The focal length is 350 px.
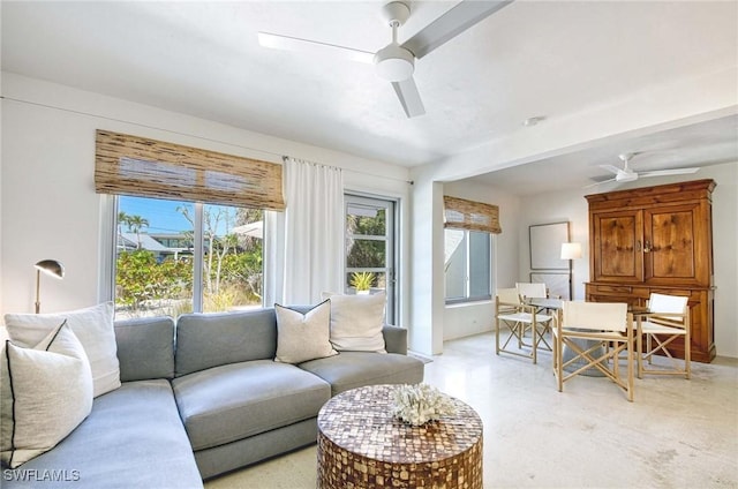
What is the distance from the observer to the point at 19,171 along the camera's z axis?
8.01 feet

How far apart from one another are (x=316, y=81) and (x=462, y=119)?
140 cm

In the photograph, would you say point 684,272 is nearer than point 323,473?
No

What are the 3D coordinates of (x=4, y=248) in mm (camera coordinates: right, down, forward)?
(-2506, 28, 2383)

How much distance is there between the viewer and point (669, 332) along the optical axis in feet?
11.9

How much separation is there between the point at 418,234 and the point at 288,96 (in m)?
2.57

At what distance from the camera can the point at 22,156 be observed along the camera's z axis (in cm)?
246

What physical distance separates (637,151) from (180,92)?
469 cm

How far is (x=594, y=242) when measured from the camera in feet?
17.0

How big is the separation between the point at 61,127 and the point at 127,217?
773 mm

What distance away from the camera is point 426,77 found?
2445 millimetres

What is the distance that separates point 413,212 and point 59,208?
3.66 metres

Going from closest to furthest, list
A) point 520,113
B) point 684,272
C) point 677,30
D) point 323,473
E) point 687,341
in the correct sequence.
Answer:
point 323,473 → point 677,30 → point 520,113 → point 687,341 → point 684,272

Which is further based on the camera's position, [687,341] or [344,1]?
[687,341]

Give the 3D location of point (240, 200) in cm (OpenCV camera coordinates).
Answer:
(-125, -43, 339)

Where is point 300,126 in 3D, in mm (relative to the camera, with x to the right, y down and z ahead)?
(-661, -1138, 3342)

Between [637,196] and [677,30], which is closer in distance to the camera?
[677,30]

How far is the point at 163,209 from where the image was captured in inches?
122

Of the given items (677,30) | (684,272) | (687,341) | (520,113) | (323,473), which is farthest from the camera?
(684,272)

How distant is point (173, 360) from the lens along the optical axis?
2426 millimetres

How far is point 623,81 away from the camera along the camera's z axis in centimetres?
243

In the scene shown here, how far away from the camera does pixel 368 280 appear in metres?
4.53

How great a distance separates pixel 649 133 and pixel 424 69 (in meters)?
1.87
